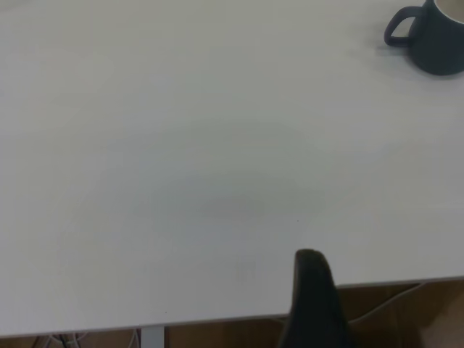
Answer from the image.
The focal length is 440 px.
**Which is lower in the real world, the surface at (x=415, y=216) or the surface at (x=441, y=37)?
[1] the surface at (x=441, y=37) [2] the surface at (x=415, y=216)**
[2]

